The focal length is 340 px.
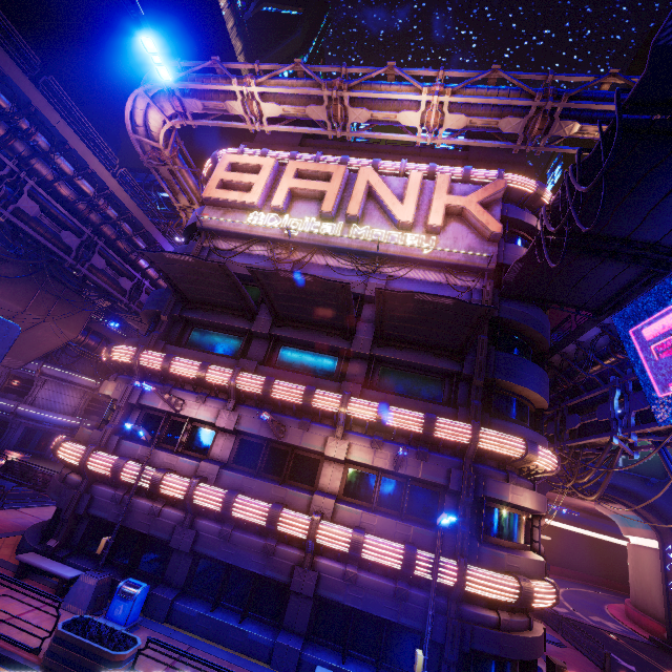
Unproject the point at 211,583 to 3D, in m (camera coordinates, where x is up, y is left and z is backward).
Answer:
(-9.65, 4.86, -13.12)

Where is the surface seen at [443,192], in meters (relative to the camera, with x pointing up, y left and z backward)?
(7.06, -5.30, -16.55)

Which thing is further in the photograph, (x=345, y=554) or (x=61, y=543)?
(x=61, y=543)

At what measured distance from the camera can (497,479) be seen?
13.1m

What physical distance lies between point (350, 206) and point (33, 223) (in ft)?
58.4

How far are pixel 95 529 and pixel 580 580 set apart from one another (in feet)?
255

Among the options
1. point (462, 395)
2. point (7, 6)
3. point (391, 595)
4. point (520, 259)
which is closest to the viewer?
point (391, 595)

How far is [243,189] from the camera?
18.8 meters

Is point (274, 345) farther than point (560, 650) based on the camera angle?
No

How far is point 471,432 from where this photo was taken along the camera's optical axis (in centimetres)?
1288

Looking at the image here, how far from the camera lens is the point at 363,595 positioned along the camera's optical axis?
39.0ft

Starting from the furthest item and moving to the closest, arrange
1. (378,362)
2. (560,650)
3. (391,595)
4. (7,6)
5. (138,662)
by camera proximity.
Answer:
1. (7,6)
2. (560,650)
3. (378,362)
4. (391,595)
5. (138,662)

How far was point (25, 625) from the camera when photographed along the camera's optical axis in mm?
10086

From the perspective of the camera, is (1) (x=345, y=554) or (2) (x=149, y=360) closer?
(1) (x=345, y=554)

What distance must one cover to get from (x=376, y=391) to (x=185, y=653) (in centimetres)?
1014

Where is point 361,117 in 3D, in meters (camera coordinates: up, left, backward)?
(11.64, -1.37, -17.86)

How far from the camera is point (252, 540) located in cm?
1291

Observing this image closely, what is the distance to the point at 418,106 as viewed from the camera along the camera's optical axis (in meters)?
17.3

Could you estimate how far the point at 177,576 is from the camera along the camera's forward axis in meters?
13.1

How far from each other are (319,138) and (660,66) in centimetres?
2421

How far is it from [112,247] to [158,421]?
15.2m

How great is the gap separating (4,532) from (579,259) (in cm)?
2749

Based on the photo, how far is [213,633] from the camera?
11891mm
